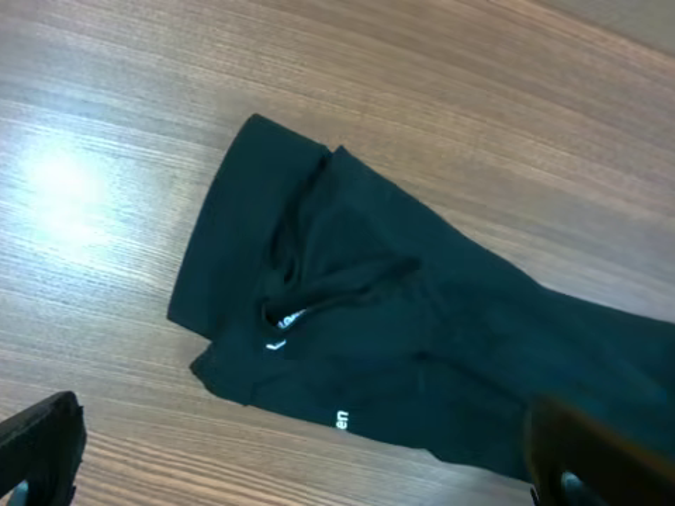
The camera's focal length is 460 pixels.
Euclidean distance, fingertips → the black fabric @ x=380, y=328? Use inches. Digits only.
11.9
